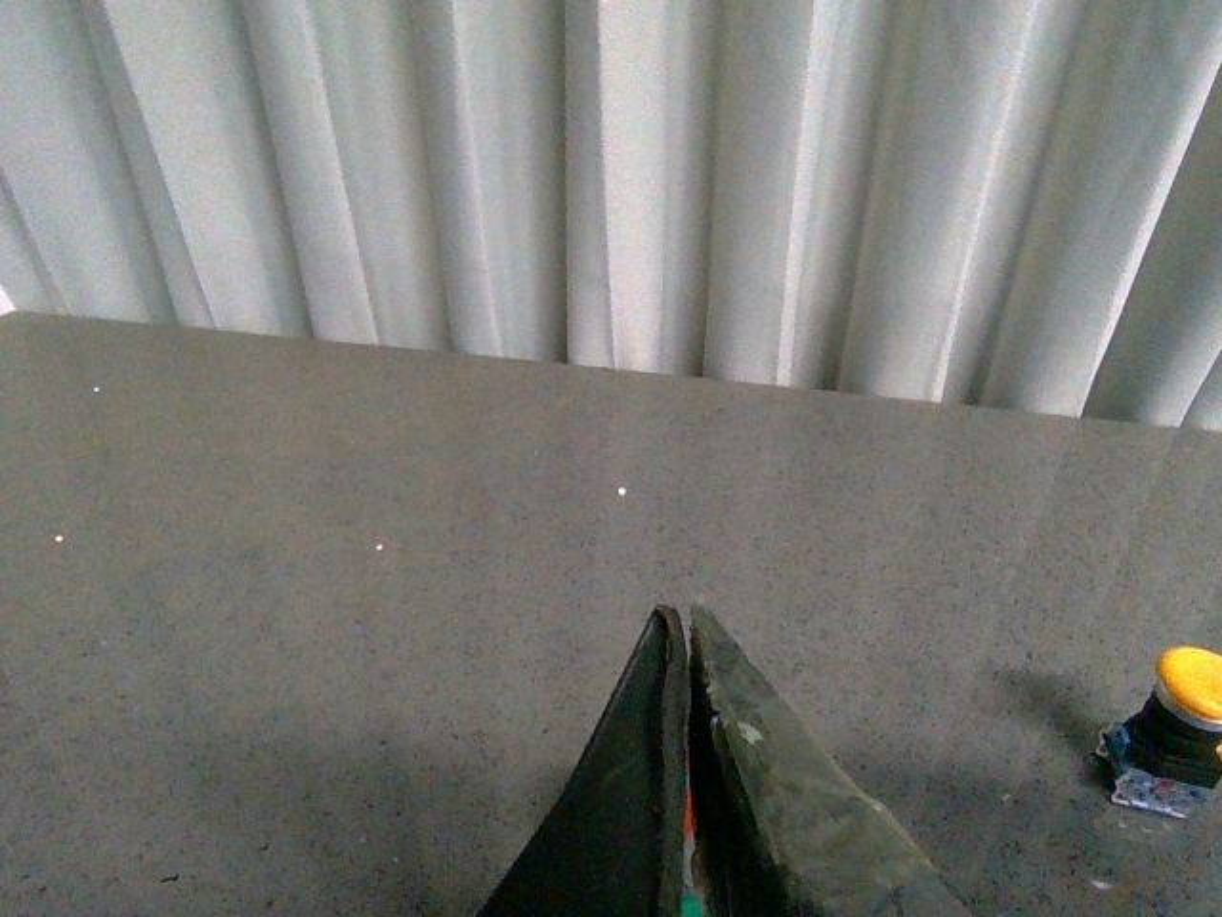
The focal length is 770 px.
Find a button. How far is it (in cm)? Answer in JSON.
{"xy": [1175, 730], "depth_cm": 31.5}
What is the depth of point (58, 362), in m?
0.752
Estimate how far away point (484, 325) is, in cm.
71.0
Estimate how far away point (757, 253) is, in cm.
62.6
